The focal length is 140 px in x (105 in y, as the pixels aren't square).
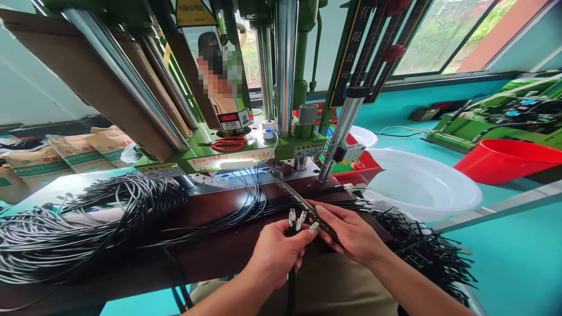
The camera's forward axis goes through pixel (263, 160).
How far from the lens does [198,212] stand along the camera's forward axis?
35.6cm

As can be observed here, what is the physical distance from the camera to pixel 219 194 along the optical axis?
40.3 cm

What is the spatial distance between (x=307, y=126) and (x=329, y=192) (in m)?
0.229

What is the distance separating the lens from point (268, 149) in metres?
0.334

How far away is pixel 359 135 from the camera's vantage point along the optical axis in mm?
1204

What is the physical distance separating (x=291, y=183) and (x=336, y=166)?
8.89 inches

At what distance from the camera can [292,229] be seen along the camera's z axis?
0.257 m

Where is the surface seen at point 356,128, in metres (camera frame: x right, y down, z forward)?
(0.804, -0.363, 1.215)

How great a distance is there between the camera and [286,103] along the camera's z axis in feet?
0.971

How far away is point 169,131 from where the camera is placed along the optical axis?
30.1 cm

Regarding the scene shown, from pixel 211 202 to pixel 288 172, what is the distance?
9.85 inches

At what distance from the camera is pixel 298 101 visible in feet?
1.174

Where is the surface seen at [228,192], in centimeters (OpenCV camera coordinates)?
(-10.0, 12.5, 40.7)

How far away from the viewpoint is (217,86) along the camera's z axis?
302 millimetres

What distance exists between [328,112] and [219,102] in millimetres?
243

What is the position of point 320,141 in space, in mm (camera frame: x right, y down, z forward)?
(143, -60, 347)

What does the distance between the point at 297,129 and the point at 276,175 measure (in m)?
0.154

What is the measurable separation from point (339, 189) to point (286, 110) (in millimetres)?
299
